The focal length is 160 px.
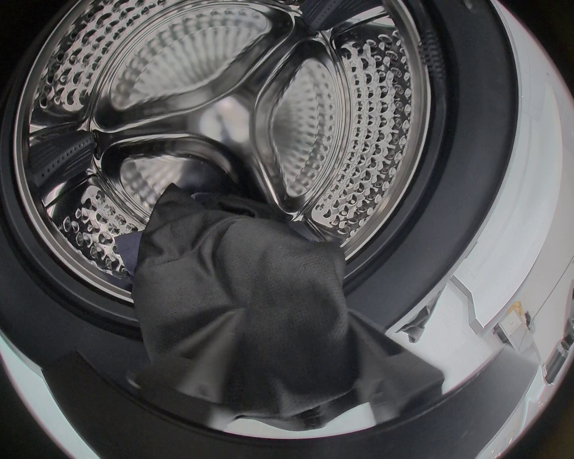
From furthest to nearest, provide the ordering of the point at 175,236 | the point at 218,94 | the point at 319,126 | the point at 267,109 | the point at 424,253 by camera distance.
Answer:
the point at 319,126 > the point at 267,109 > the point at 218,94 > the point at 175,236 > the point at 424,253

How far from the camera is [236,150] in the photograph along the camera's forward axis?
0.227 m

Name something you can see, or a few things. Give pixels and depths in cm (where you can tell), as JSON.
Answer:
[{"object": "black garment", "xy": [251, 310]}, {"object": "drum", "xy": [335, 119], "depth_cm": 27.2}]

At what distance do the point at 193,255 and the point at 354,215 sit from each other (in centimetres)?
27.2

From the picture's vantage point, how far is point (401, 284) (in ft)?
0.340

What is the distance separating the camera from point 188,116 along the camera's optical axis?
17.2 cm

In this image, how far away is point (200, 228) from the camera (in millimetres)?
135

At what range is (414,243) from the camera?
0.105 metres

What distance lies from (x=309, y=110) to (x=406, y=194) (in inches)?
9.74

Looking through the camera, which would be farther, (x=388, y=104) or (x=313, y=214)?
(x=313, y=214)

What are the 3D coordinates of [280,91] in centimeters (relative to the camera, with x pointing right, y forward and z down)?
(-1.0, 20.0, -22.2)

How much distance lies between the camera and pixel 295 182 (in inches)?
13.37

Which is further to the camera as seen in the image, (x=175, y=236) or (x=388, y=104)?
(x=388, y=104)

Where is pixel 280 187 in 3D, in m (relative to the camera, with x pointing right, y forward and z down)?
(-0.013, 0.323, -0.089)

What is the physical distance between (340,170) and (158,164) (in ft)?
1.145

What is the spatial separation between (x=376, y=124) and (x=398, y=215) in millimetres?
215

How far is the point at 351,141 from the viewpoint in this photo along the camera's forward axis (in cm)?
28.4

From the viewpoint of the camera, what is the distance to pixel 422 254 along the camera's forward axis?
98 mm
